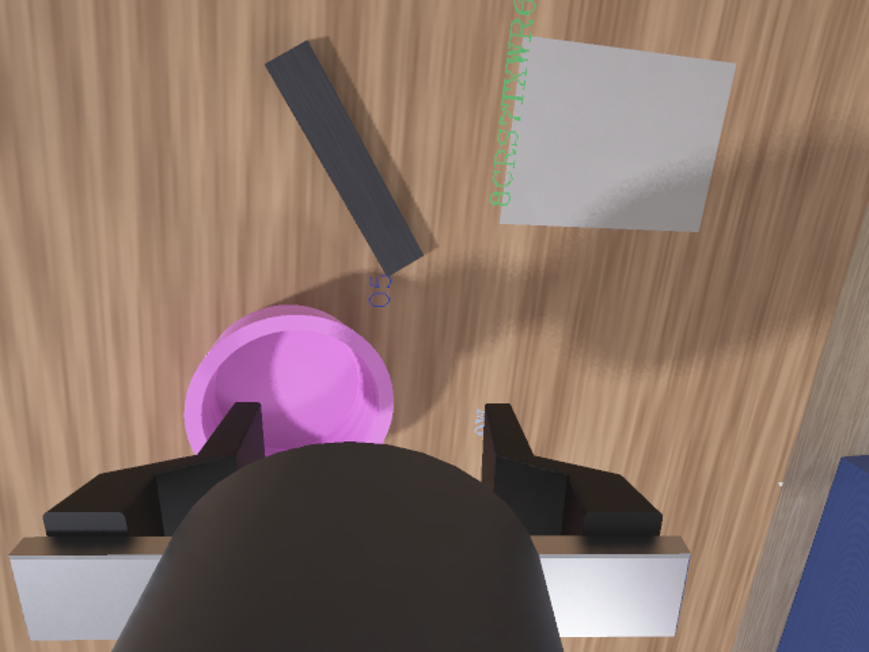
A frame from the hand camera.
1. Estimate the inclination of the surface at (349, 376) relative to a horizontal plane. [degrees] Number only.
1
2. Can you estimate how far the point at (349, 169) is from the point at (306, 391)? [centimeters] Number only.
7.0
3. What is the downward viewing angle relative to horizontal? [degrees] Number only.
64
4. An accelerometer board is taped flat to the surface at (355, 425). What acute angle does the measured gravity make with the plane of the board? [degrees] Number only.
11
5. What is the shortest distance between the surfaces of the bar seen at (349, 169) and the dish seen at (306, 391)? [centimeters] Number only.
2.0
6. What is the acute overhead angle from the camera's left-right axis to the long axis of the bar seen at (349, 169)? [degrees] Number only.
63
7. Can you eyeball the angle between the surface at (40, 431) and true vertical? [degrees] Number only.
90
